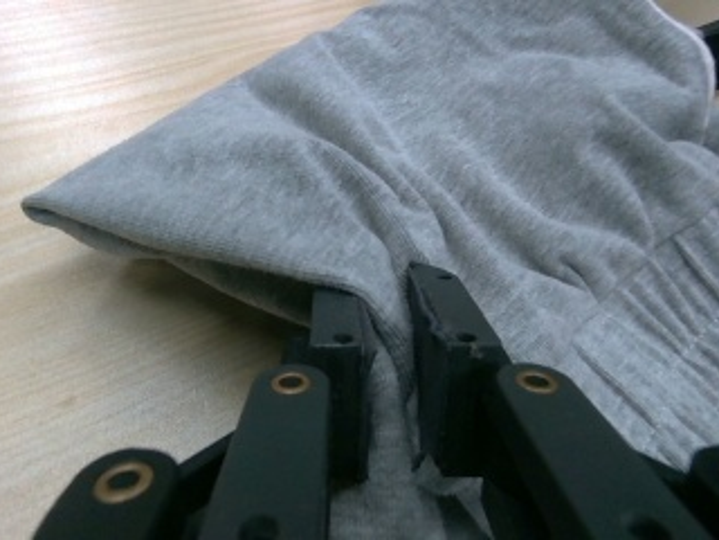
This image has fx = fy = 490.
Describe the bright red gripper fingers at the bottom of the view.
The gripper fingers are black, not red.
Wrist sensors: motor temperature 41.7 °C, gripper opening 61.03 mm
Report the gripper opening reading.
The gripper opening reads 61.03 mm.
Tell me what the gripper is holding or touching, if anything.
The gripper has a fold of grey fabric between its black fingers.
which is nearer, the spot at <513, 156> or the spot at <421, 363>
spot at <421, 363>
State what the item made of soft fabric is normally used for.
Wearing as clothing
